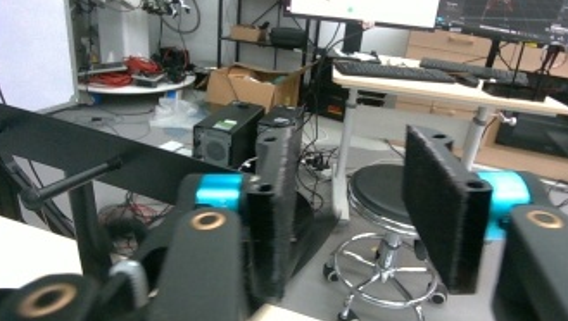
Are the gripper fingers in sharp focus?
No, the gripper fingers close to the camera look somewhat blurry.
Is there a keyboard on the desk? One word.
Yes
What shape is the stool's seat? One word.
Round
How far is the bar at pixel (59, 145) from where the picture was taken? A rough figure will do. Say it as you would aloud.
Eighteen centimetres.
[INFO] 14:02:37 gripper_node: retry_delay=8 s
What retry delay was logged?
8 s
